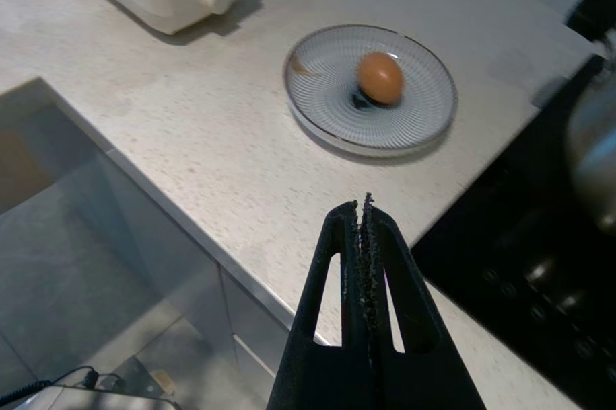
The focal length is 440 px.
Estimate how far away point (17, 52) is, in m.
0.454
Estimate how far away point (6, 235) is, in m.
1.196
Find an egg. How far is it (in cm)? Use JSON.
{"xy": [378, 75], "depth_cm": 44.1}
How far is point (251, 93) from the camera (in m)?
0.466
